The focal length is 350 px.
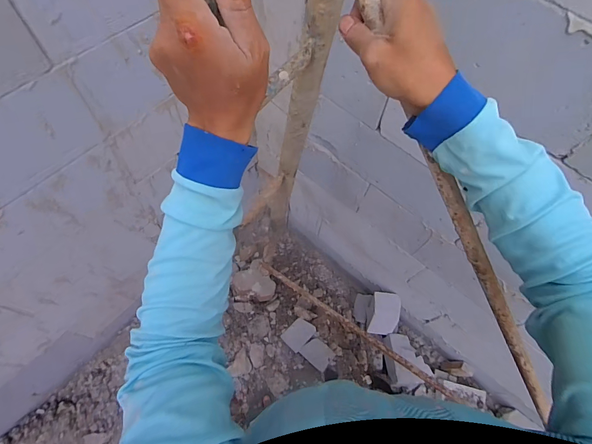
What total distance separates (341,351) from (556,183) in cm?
136.9

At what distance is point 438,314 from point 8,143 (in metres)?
1.424

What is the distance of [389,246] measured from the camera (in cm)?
126.5

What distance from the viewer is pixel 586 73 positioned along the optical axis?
516 mm

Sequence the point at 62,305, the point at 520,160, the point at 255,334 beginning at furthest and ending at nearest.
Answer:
the point at 255,334 > the point at 62,305 > the point at 520,160

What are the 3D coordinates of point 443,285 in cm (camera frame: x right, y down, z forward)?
(51.4, 22.2, 120.7)

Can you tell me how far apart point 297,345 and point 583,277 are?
1.335m

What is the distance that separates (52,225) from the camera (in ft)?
2.849

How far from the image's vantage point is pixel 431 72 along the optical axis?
0.286 meters

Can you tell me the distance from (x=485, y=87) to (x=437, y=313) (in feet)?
3.243

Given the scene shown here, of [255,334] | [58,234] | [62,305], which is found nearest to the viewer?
[58,234]

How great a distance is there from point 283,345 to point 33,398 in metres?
0.986

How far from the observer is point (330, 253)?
1.705 meters

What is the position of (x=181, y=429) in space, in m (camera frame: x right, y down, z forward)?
(-0.090, 0.162, 0.270)

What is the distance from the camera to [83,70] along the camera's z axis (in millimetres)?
678

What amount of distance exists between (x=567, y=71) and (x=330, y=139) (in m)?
0.614

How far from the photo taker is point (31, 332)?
107.9cm

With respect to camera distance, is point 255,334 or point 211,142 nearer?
point 211,142

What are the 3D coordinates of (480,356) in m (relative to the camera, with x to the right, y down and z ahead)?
(0.716, 0.523, 1.343)

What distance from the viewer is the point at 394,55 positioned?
0.292 metres

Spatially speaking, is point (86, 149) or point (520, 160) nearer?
point (520, 160)

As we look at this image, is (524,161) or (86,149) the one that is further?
(86,149)

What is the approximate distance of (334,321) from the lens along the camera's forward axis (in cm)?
156.9
